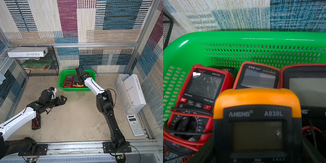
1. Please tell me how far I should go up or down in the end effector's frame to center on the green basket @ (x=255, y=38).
Just 7.8 centimetres up.
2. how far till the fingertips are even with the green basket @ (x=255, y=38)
It's 11.8 centimetres.
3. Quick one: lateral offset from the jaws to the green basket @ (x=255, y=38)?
I'd say 0.5 centimetres to the left.
